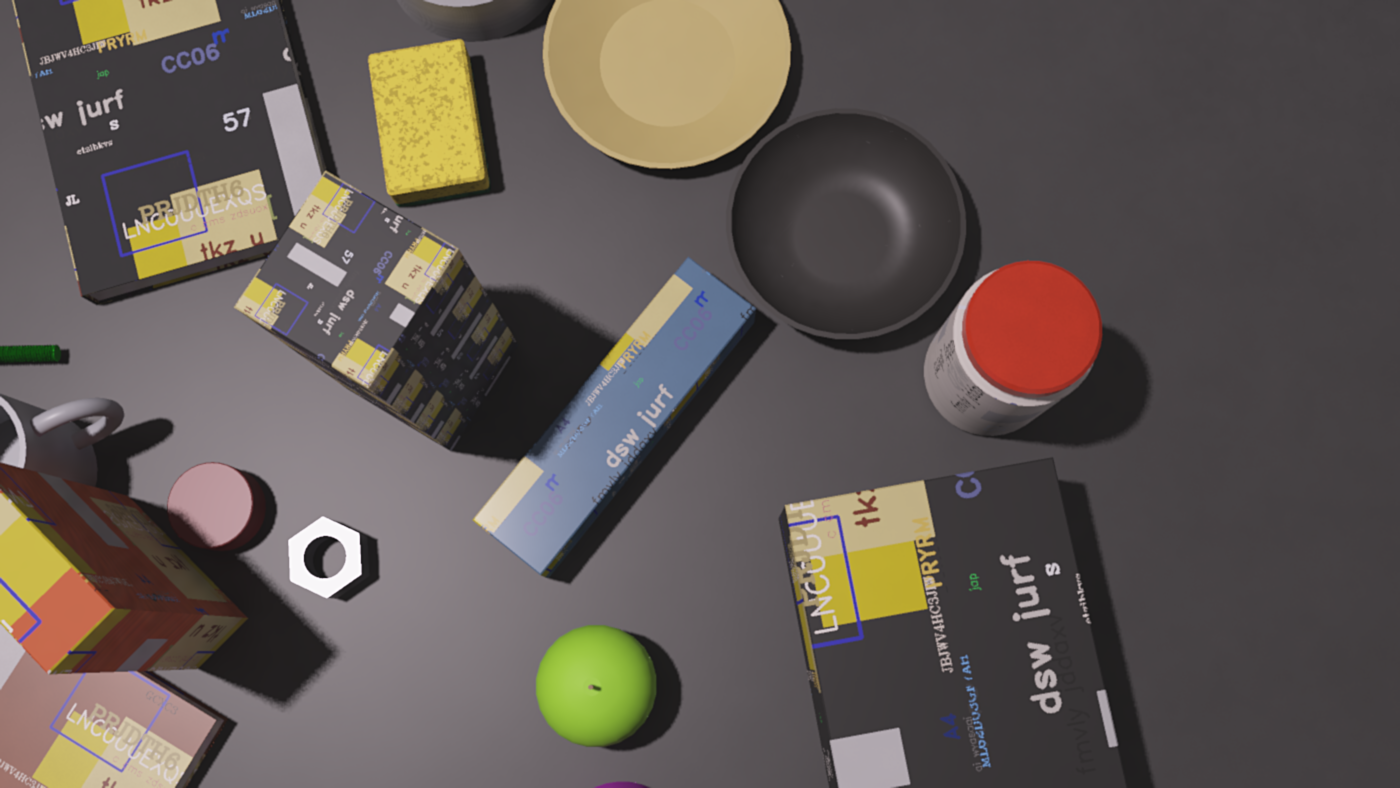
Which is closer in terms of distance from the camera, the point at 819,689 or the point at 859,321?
the point at 819,689

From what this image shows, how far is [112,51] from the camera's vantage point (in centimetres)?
83.6

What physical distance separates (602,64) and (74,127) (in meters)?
0.31

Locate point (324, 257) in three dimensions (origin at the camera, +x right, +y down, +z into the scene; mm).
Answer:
(-165, -60, 628)

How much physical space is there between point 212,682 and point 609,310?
30.4cm

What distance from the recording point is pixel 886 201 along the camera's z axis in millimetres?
835

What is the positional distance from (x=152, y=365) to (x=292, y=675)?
198 millimetres

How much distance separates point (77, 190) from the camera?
2.695 feet

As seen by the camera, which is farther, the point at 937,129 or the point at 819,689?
the point at 937,129

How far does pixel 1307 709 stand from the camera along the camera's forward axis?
30.96 inches

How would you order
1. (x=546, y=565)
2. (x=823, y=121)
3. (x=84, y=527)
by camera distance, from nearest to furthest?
(x=84, y=527)
(x=546, y=565)
(x=823, y=121)

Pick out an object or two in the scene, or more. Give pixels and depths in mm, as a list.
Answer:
- bowl (845, 223): 833 mm
- sponge (429, 123): 822 mm

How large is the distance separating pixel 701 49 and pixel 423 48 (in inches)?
6.44

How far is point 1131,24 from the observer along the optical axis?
85.8 centimetres

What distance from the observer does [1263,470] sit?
81.0 cm

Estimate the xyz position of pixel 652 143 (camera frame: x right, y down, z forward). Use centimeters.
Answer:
(-2.8, -14.6, 83.4)

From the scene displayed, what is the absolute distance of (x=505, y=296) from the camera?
0.83 meters

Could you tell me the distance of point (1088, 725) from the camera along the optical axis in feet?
2.33
